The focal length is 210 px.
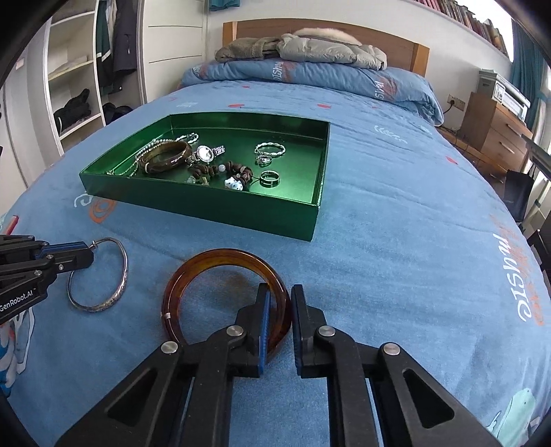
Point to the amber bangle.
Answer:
[206, 261]

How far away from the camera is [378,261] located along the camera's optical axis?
0.15m

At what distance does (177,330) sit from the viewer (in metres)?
0.10

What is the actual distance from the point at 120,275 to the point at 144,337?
58mm

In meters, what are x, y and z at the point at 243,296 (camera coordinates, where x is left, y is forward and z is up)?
(0.022, 0.126, -0.038)

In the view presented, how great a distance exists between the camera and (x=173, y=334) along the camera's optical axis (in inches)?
3.97

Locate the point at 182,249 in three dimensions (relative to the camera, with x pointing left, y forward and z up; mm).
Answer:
(73, 147, -11)

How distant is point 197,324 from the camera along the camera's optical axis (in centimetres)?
11.0

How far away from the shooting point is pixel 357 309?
12.4 centimetres

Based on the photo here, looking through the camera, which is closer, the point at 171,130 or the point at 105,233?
the point at 105,233

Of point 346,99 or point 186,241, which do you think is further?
point 346,99

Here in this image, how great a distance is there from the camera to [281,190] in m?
0.20

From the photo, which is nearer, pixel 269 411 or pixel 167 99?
pixel 269 411

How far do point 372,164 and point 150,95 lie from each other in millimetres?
1511

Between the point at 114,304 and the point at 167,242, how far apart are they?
0.07m

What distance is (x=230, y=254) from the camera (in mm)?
131

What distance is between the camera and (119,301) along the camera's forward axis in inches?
4.47

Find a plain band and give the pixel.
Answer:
(269, 177)

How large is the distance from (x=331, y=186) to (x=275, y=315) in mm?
152
